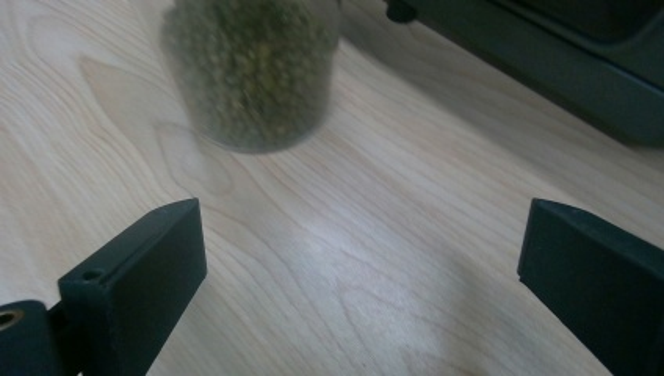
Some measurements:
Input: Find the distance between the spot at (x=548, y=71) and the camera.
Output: 133 mm
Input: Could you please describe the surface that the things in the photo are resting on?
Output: They are resting on a light surface with a wood-grain pattern.
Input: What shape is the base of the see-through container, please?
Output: Rounded
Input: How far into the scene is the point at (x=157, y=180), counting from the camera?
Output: 120 mm
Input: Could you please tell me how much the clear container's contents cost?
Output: I'm sorry, but I can't tell the cost of the contents from the photo.
